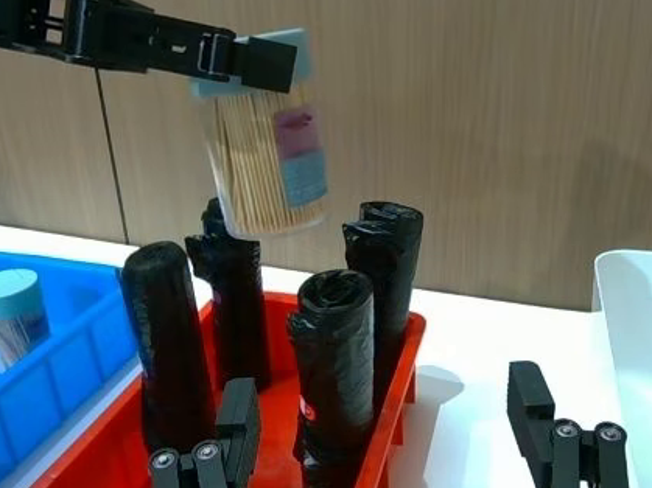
which of the point at 44,418 and the point at 257,81 does the camera see from farther away
The point at 44,418.
What's the depth to the point at 139,156? (in cm)
71.8 cm.
From the viewpoint of this shot, is the point at 618,485 under 5.7 cm away?
No.
Distance between the point at 618,485 and the point at 257,81 please
(in cm)
16.5 cm.
the camera and the point at 433,412 less than 27 cm apart?
No.
The point at 92,191 to the point at 139,156, how far? (in cm)
9.3 cm.
which is nearer, the point at 92,191 or the point at 472,412
The point at 472,412.
